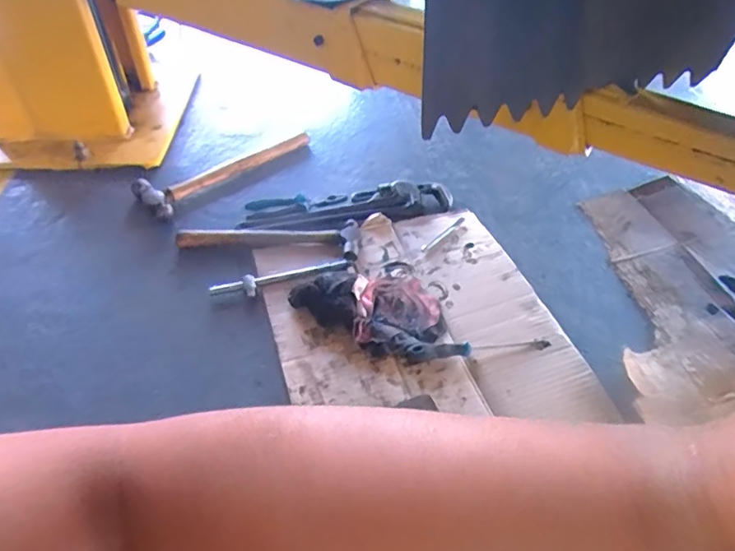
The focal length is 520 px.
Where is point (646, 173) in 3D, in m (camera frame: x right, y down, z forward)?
(0.612, -0.225, 1.135)

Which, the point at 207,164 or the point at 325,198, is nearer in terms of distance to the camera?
the point at 325,198

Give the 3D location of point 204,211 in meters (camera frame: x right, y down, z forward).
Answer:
(-0.322, -0.126, 1.021)

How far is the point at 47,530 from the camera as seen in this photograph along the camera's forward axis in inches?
7.25

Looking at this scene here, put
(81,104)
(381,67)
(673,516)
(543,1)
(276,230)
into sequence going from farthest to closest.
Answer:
1. (81,104)
2. (276,230)
3. (381,67)
4. (543,1)
5. (673,516)

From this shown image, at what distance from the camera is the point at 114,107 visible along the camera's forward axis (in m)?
1.371

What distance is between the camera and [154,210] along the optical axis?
1002mm

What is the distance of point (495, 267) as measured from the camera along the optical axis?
913 millimetres

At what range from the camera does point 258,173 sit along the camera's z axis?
1131mm

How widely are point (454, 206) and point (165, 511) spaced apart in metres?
0.934

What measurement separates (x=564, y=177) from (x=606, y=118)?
1.992ft

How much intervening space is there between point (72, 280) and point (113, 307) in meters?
0.104

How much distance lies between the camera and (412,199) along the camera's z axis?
1.037 meters

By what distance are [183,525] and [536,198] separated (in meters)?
1.025

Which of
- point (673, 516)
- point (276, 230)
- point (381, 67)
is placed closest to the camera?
point (673, 516)

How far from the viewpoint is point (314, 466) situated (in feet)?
0.663

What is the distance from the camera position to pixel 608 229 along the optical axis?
1018 millimetres

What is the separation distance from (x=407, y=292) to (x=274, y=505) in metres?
0.691

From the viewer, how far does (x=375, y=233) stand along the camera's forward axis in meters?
0.984

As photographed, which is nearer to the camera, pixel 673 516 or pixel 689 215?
pixel 673 516

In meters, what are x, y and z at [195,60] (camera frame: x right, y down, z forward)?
(-0.468, -0.585, 1.405)

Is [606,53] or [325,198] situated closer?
[606,53]

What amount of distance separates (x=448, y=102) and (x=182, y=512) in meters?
0.421
